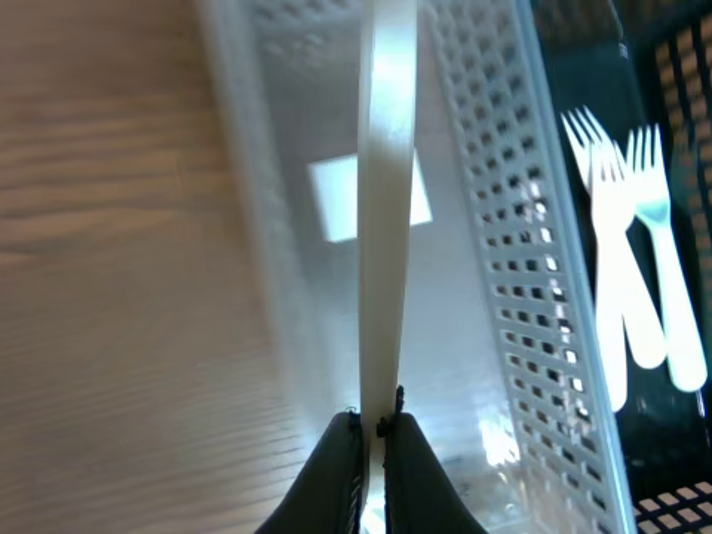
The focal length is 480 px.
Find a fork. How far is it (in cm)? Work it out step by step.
Position in the image: (645, 153)
Edge pixels: (639, 130), (691, 390)
Size in the image = √((691 - 639)² + (390 - 130)²) = 265 px
Actual size ≈ 15.8 cm
Depth = focal length × actual size / size in the image = 480 × 15.8 / 265 = 28.6 cm
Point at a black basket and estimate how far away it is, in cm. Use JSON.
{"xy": [684, 66], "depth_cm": 25.6}
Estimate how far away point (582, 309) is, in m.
0.195
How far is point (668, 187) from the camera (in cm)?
27.9
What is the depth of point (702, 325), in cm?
28.2
